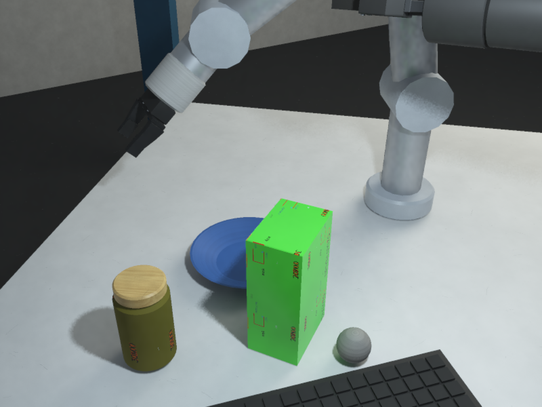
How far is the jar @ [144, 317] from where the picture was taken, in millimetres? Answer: 567 millimeters
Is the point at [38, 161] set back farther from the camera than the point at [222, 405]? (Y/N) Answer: Y
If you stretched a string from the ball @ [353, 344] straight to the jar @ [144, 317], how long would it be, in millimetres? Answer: 229 millimeters
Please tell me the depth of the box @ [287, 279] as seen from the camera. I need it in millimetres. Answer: 563 millimeters
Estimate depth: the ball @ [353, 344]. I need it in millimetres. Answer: 606 millimeters
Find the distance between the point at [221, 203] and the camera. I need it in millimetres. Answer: 910 millimeters
